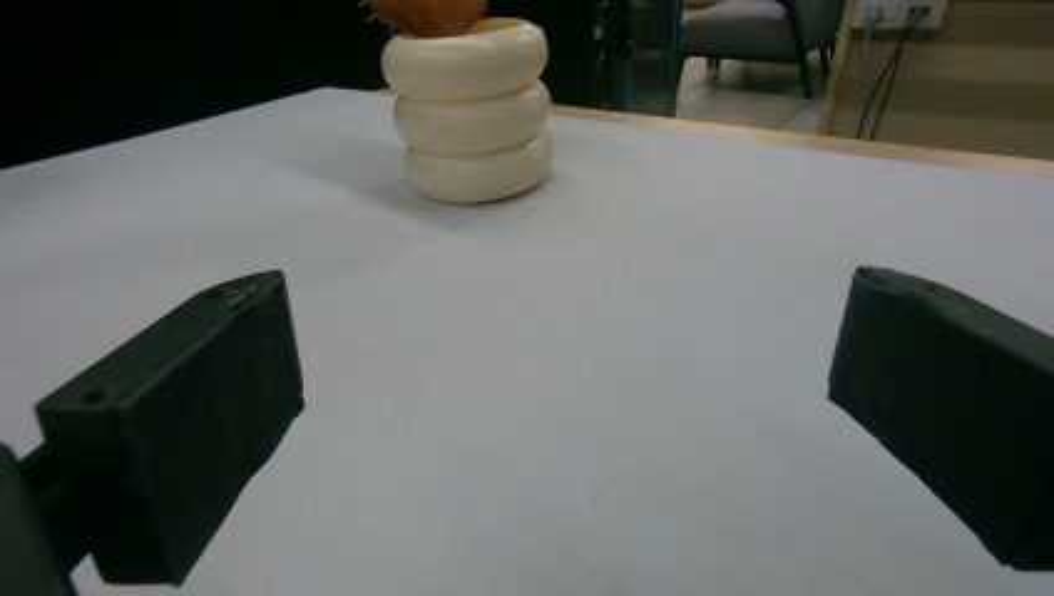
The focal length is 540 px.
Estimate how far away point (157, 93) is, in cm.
76.4
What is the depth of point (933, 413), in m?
0.073
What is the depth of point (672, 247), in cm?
28.7
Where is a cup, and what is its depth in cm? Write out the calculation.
Location: (476, 112)
Edges: (460, 35), (493, 201)
Size in pixels = sqrt((493 - 460)**2 + (201 - 35)**2) = 169 px
Actual size ~ 9.7 cm
Distance from the camera = focal length * actual size / size in pixels = 540 * 9.7 / 169 = 31.0 cm
